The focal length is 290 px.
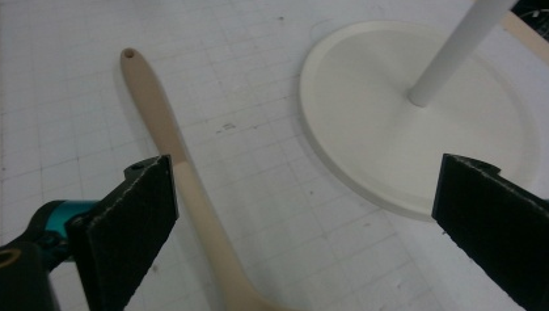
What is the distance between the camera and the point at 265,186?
207 mm

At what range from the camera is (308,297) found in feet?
0.572

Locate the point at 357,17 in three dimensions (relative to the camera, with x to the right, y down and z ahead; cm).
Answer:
(9.1, -15.2, 31.3)

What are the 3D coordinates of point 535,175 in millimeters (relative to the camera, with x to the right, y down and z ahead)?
(199, 15, 216)

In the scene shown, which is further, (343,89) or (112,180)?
(343,89)

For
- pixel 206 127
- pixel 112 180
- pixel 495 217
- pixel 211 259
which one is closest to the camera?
pixel 495 217

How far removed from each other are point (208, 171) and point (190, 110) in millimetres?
58

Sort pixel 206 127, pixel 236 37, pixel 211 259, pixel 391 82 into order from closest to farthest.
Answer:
pixel 211 259 < pixel 206 127 < pixel 391 82 < pixel 236 37

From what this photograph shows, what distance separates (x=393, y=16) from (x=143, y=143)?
296 millimetres

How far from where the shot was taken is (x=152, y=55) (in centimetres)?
26.0

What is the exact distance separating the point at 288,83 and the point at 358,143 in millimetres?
85

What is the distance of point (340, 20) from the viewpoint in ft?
1.012

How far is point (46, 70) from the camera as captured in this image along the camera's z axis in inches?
9.51

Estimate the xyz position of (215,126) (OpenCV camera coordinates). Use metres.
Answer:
(-0.047, -0.023, 0.228)

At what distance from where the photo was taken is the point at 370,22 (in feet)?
0.957

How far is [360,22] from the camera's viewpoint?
29.1 cm

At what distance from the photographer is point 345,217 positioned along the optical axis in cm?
20.1

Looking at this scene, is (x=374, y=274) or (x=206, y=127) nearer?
(x=374, y=274)

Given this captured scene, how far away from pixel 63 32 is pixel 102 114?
111mm

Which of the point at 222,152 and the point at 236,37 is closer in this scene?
the point at 222,152

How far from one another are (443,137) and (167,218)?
0.223 meters

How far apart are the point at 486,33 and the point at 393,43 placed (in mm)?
103

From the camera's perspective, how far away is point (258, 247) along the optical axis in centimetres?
18.6
